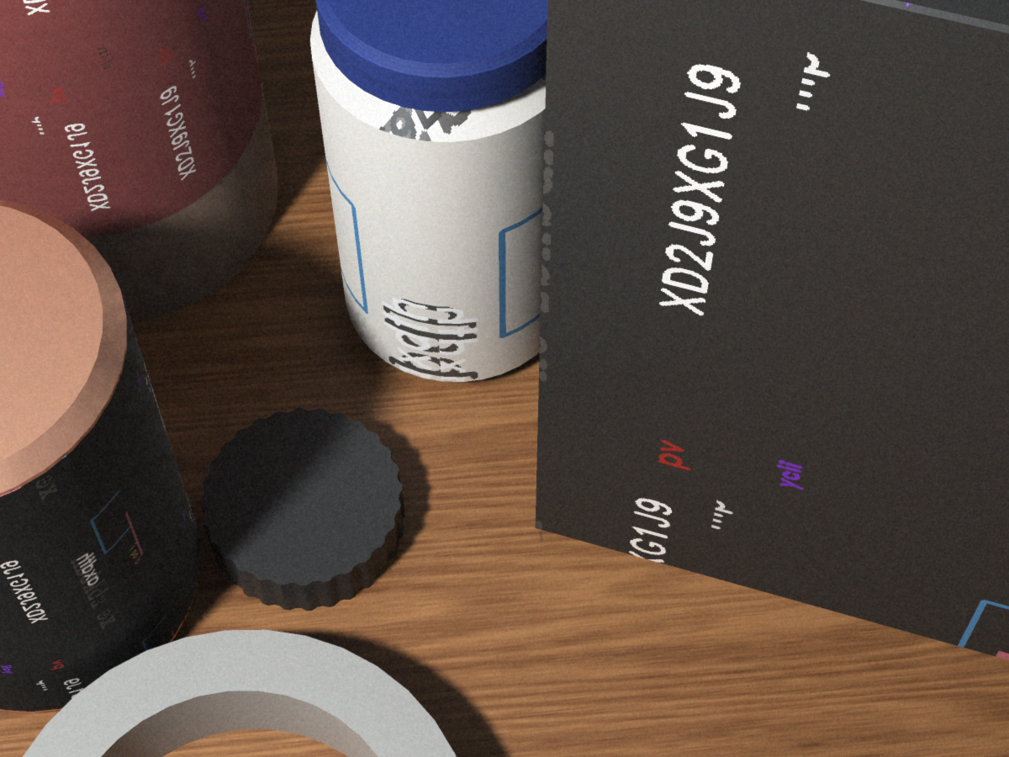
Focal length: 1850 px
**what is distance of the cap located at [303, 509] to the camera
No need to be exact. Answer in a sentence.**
The camera sees the cap located at [303, 509] at a depth of 18 inches.

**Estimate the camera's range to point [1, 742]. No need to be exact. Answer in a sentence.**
The z-distance from the camera to point [1, 742] is 17 inches.

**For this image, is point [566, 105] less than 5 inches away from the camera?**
No.

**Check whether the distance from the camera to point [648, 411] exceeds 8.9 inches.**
Yes.

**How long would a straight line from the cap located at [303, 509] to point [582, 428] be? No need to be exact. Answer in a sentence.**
Measured in 3D, the distance from the cap located at [303, 509] to point [582, 428] is 3 inches.

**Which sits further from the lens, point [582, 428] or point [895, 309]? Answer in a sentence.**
Between point [895, 309] and point [582, 428], the more distant from the lens is point [582, 428].

